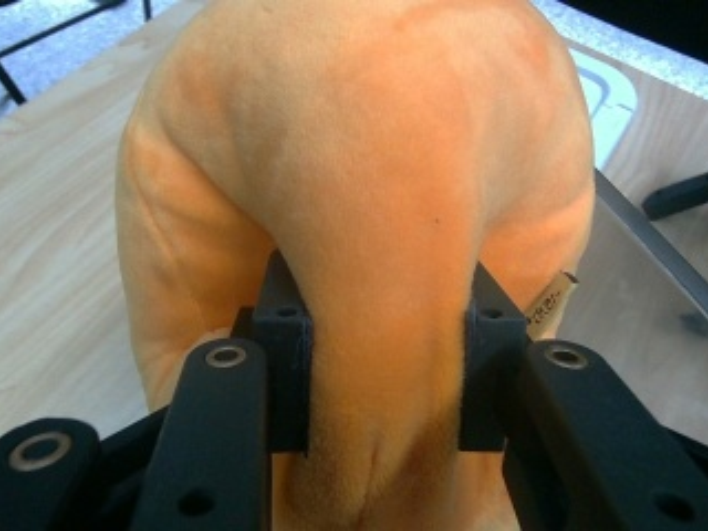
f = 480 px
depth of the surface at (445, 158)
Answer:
The surface at (445, 158) has a depth from the camera of 80 mm.
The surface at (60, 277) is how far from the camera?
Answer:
The depth of the surface at (60, 277) is 299 mm.
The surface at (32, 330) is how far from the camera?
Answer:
The surface at (32, 330) has a depth from the camera of 282 mm.
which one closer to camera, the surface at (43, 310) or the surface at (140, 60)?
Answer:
Depth-wise, of the surface at (43, 310) and the surface at (140, 60), the nearer is the surface at (43, 310).
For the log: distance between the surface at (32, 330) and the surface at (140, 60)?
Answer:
The segment joining the surface at (32, 330) and the surface at (140, 60) has a length of 243 mm.
